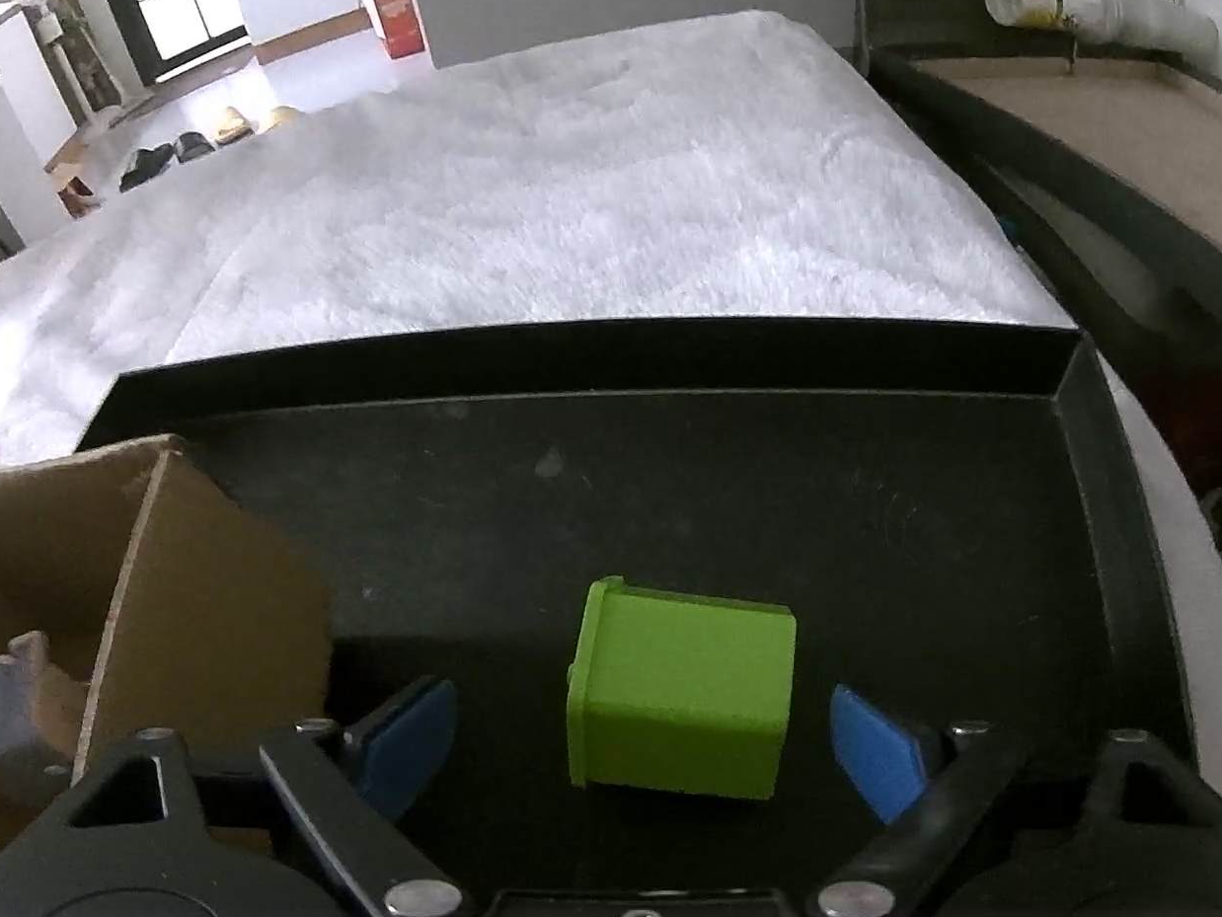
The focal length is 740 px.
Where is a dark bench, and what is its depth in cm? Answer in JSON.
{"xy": [1165, 147], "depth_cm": 36.5}
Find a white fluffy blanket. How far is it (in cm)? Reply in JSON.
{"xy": [572, 187], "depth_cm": 33.3}
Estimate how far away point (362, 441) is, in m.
0.245
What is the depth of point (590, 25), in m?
1.169
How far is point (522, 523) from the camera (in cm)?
21.9
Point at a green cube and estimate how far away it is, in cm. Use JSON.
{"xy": [681, 700], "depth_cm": 14.1}
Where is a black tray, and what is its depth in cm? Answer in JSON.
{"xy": [819, 502], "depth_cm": 21.1}
